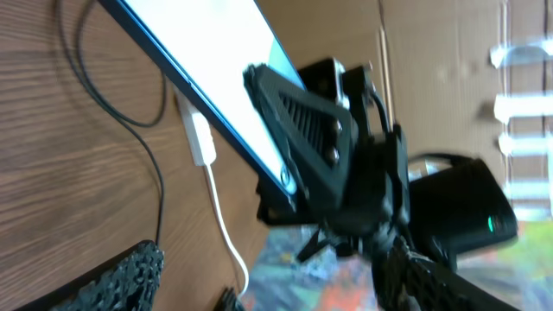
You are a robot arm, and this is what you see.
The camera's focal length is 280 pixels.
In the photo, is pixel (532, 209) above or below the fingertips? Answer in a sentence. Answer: In the photo, pixel (532, 209) is above the fingertips.
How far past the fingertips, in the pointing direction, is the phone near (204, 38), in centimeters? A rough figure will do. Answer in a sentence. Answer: The forward distance from the fingertips along the gripper's axis to the phone near (204, 38) is 5 cm.
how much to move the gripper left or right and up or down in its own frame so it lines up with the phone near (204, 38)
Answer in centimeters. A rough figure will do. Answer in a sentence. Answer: To line the gripper up with the phone near (204, 38) in its own frame, it should move 3 cm to the left and 7 cm up.
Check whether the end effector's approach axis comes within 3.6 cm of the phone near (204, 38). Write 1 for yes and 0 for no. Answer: 0
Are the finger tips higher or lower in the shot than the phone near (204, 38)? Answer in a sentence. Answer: The finger tips are lower in the shot.
